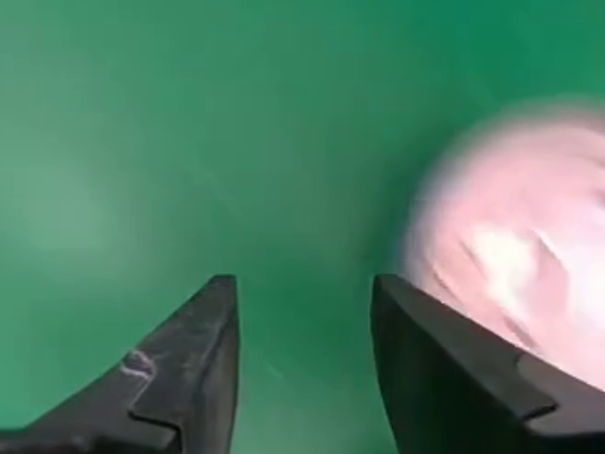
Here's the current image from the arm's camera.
Looking at this photo, is point 458,238 farther from the camera than point 274,359? Write 1 for yes and 0 for no. 0
How far is the blurred silver can near 576,252 from where the picture was taken? About 0.155 m from the camera.
Point 352,114 from the blurred silver can near 576,252, distance? Roughly 0.073 m in a straight line.
